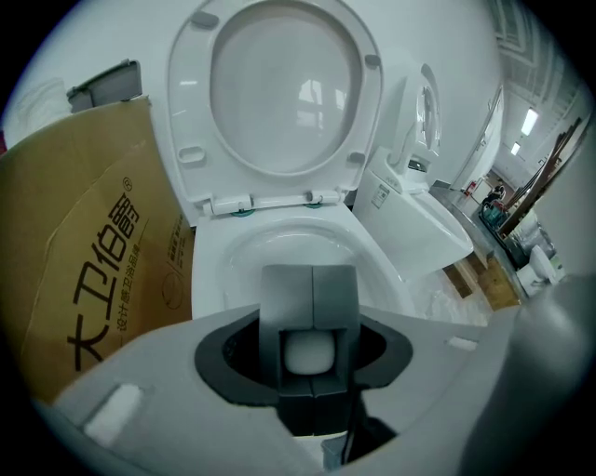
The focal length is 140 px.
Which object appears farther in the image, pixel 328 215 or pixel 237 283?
pixel 328 215

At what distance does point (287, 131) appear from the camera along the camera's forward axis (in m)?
0.20

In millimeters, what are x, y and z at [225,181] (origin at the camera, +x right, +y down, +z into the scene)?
(-123, -90, 207)

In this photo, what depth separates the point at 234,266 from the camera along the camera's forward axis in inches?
9.98

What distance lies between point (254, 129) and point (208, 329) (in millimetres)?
244

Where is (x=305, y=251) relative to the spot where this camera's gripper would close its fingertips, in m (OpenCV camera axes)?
(0.007, -0.013, 0.255)

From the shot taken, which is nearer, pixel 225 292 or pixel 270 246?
pixel 225 292

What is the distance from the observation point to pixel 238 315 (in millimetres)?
79

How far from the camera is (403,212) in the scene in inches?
19.20

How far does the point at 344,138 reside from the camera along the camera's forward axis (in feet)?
0.75

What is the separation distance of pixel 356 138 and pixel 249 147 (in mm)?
198

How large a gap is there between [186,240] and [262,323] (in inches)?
25.18

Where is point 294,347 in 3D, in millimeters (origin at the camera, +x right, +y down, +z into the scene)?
(-3, 67, 71)

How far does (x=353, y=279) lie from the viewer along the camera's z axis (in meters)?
0.08

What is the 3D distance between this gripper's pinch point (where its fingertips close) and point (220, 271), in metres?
0.16

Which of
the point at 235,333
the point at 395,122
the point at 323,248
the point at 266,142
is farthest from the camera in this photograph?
the point at 395,122

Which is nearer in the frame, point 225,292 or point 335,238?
point 225,292

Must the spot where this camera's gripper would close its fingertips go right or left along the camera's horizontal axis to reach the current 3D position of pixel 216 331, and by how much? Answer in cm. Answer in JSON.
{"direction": "left", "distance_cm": 5.3}

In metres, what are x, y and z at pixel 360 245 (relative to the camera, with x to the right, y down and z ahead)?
(0.130, 0.021, 0.286)

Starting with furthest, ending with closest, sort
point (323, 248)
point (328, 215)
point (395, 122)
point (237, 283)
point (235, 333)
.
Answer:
point (395, 122) > point (323, 248) > point (328, 215) > point (237, 283) > point (235, 333)

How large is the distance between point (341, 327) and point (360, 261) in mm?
243

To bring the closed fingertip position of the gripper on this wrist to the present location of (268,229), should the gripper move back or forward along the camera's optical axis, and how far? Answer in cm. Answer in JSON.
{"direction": "forward", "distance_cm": 18.4}

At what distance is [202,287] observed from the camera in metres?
0.17

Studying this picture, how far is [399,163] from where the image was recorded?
46.4cm

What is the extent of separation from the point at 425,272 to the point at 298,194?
2.286 feet

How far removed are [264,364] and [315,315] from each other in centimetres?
4.1

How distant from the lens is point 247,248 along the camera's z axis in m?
0.29
